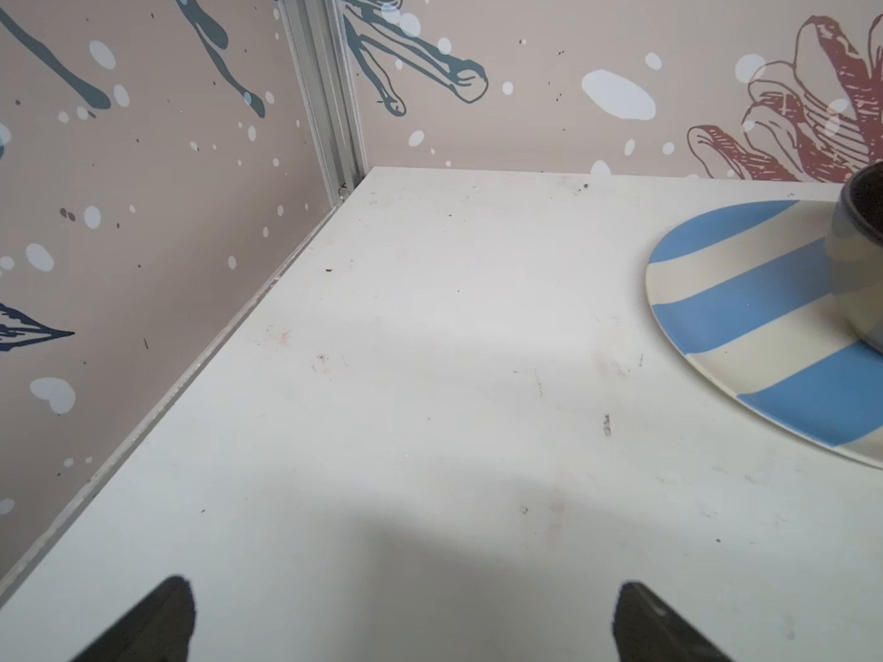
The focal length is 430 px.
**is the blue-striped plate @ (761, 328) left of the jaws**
No.

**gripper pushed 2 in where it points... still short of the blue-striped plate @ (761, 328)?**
Yes.

